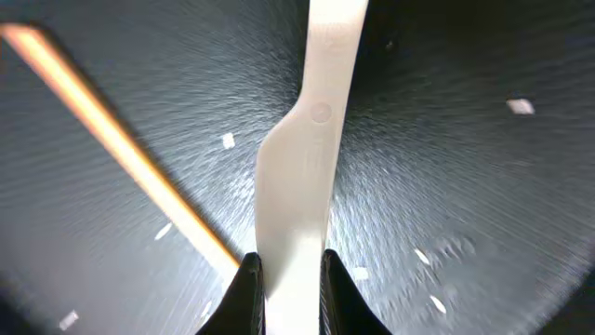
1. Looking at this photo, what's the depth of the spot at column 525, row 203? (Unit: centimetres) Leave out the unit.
13.6
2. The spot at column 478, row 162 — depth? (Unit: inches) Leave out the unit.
5.2
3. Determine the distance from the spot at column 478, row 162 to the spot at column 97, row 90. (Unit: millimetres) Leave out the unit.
178
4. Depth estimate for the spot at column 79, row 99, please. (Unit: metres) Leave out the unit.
0.144
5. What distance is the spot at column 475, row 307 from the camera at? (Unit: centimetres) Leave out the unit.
15.6
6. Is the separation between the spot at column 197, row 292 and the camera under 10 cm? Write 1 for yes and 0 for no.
0
